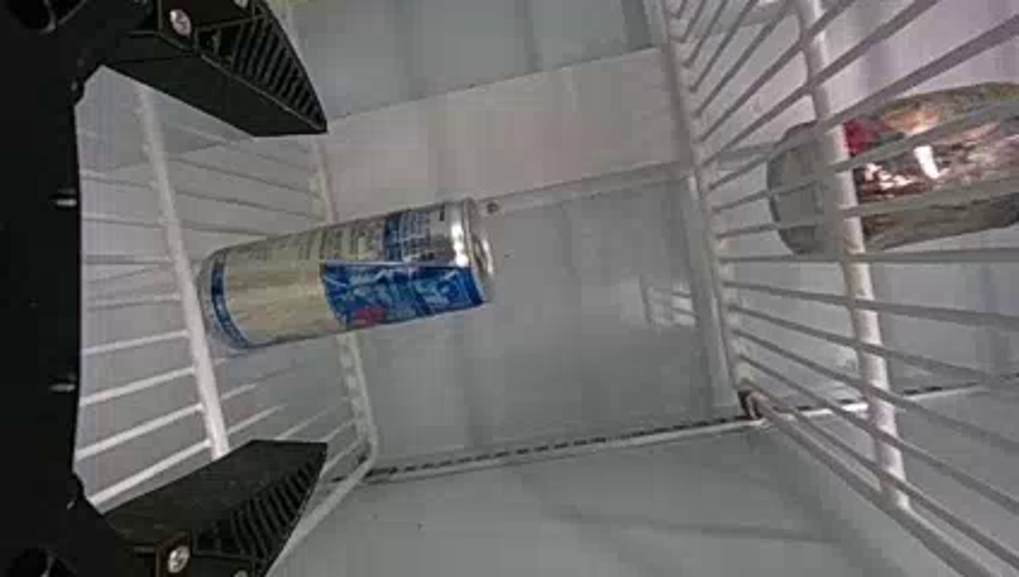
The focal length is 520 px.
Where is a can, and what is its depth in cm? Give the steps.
Location: (388, 270)
Opposite edges: (335, 226), (355, 328)
Apparent size = √((355 − 335)² + (328 − 226)²) = 104 px
True size ≈ 4.8 cm
Distance from the camera = focal length × true size / apparent size = 520 × 4.8 / 104 = 24.0 cm
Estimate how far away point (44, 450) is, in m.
0.075
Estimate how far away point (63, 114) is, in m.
0.080
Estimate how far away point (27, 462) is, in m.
0.073
